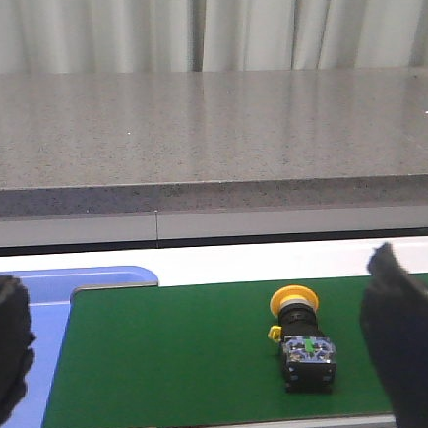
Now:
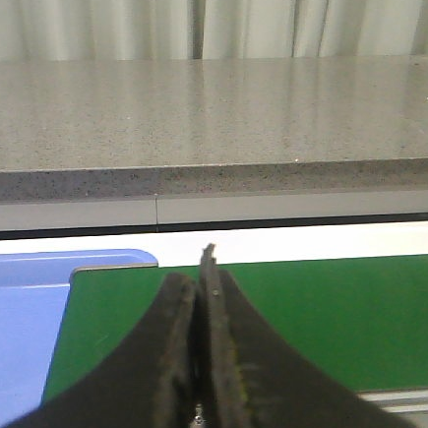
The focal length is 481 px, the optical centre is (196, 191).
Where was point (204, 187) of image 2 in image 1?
[204, 203]
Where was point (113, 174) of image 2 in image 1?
[113, 191]
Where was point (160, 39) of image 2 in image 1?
[161, 52]
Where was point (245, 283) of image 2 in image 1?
[245, 304]
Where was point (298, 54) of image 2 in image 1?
[298, 66]
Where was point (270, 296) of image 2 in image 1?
[269, 317]
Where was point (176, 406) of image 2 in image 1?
out of view
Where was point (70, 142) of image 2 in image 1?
[71, 158]
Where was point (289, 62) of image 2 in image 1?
[289, 75]
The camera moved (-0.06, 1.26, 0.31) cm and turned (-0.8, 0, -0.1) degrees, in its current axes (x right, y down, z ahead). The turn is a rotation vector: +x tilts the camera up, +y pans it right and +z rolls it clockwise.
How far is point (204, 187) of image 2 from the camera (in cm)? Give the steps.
Same point in image 1: (204, 203)
Lens distortion: small
Without the rotation = (204, 203) rotated by (0.8, 0, 0.1) degrees = (204, 196)
Shift in y = 196 - 187 = 9 px, too small to triangulate
Estimated depth: about 60.5 cm
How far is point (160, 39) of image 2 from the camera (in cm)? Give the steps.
Same point in image 1: (161, 52)
Lens distortion: small
Without the rotation = (161, 52) rotated by (0.8, 0, 0.1) degrees = (161, 45)
Shift in y = 45 - 39 = 6 px, too small to triangulate
Estimated depth: about 117.9 cm
